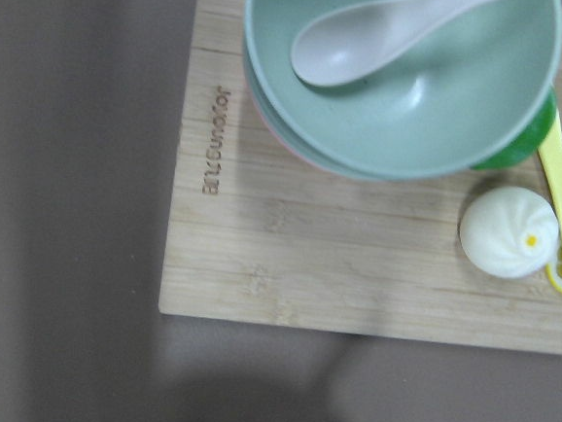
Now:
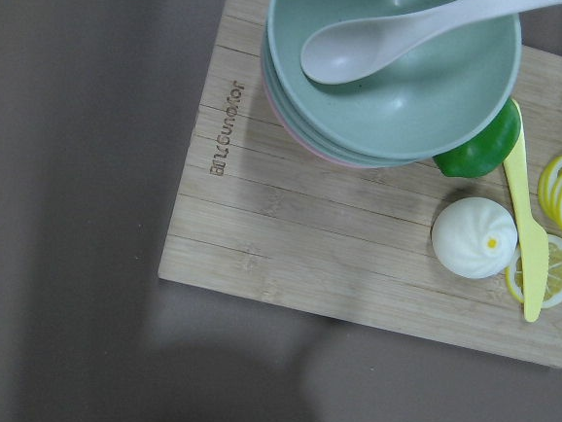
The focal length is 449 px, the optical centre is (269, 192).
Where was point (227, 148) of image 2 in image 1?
[218, 163]
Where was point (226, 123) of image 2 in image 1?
[214, 136]
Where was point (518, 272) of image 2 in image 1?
[560, 263]
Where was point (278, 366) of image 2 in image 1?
[302, 388]
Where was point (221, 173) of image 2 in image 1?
[215, 192]
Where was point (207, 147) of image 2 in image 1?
[196, 165]
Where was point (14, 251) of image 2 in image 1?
[0, 299]
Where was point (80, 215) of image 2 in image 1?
[66, 253]
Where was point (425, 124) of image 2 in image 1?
[448, 124]
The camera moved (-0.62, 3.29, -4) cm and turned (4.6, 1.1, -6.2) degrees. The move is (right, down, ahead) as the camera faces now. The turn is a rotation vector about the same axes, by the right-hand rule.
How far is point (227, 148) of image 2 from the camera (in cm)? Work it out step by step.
Same point in image 1: (218, 163)
Lens distortion: small
Without the rotation = (218, 163) rotated by (-4.6, -1.1, 6.2) degrees = (211, 193)
Disparity in y = 193 - 148 = 45 px
Pixels from centre = 193 - 192 = 1 px
Depth = (focal length * move down - pixels from centre * move ahead) / disparity = (449 * 3.29 - 1 * (-4)) / 45 = (1477.21 - (-4)) / 45 = 1481.21 / 45 = 32.9 cm
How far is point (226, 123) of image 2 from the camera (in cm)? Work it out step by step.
Same point in image 1: (214, 136)
Lens distortion: small
Without the rotation = (214, 136) rotated by (-4.6, -1.1, 6.2) degrees = (210, 166)
Disparity in y = 166 - 123 = 43 px
Pixels from centre = 166 - 192 = -26 px
Depth = (focal length * move down - pixels from centre * move ahead) / disparity = (449 * 3.29 - (-26) * (-4)) / 43 = (1477.21 - 104) / 43 = 1373.21 / 43 = 31.9 cm
